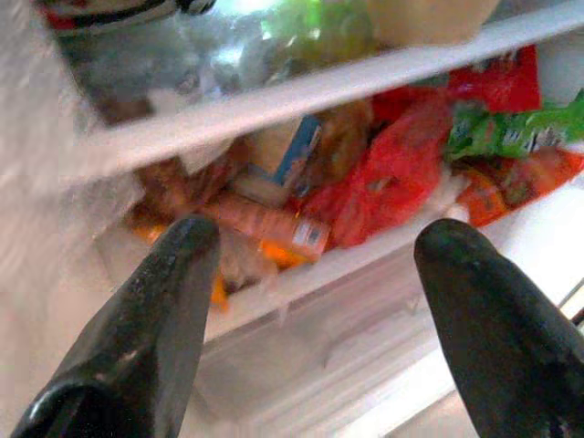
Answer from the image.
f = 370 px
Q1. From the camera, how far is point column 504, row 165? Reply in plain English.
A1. Point column 504, row 165 has a depth from the camera of 45.7 cm.

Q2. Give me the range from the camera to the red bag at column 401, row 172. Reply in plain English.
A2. The red bag at column 401, row 172 sits 38.5 cm from the camera.

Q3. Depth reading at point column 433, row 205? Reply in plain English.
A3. The distance between the lens and point column 433, row 205 is 41.6 cm.

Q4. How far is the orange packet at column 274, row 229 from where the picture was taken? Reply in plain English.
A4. The distance between the lens and the orange packet at column 274, row 229 is 37.7 cm.

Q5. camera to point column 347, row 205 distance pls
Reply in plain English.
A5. In this image, the depth of point column 347, row 205 is roughly 40.0 cm.

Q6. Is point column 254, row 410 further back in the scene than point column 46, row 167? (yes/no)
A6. Yes.

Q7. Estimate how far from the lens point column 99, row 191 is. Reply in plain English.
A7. From the viewpoint of this photo, point column 99, row 191 is 20.5 cm away.

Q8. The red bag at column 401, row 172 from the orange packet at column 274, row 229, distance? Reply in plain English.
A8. The red bag at column 401, row 172 and the orange packet at column 274, row 229 are 14.5 cm apart.

